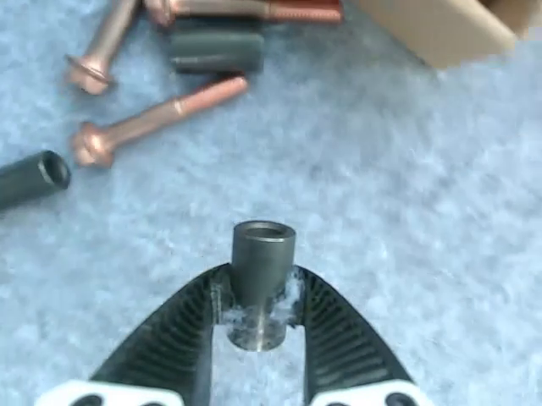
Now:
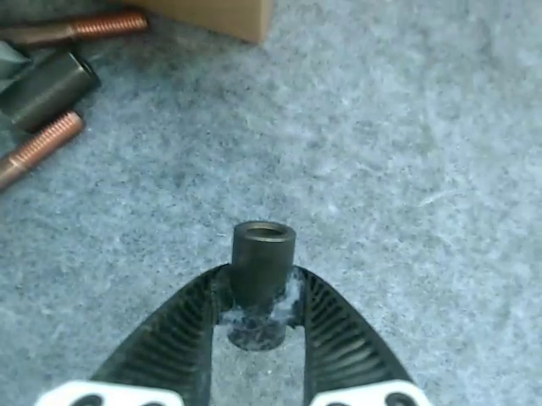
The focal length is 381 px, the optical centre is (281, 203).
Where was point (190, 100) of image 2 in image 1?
[351, 102]
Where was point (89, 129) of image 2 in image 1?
[249, 97]
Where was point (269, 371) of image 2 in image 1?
hidden
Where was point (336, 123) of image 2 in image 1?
[469, 169]
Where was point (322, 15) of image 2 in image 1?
[504, 63]
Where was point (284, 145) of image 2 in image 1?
[416, 172]
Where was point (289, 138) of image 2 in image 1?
[423, 168]
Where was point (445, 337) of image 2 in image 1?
[470, 362]
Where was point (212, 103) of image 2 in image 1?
[369, 113]
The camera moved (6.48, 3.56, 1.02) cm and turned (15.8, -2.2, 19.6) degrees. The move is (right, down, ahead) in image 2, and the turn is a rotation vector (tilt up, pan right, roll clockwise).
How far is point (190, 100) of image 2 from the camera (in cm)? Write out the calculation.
Same point in image 1: (351, 102)
Lens distortion: small
Without the rotation = (351, 102) rotated by (-15.8, 2.2, -19.6) degrees = (344, 188)
Parallax in x = 344 - 190 = 154 px
Pixels from centre = 344 - 281 = 63 px
Depth = (focal length * move right - pixels from centre * move ahead) / parallax = (381 * 6.48 - 63 * 1.02) / 154 = (2468.88 - 64.26) / 154 = 2404.62 / 154 = 15.6 cm
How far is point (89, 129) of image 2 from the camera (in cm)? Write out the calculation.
Same point in image 1: (249, 97)
Lens distortion: small
Without the rotation = (249, 97) rotated by (-15.8, 2.2, -19.6) degrees = (249, 217)
Parallax in x = 249 - 89 = 160 px
Pixels from centre = 249 - 281 = -32 px
Depth = (focal length * move right - pixels from centre * move ahead) / parallax = (381 * 6.48 - (-32) * 1.02) / 160 = (2468.88 - (-32.64)) / 160 = 2501.52 / 160 = 15.6 cm
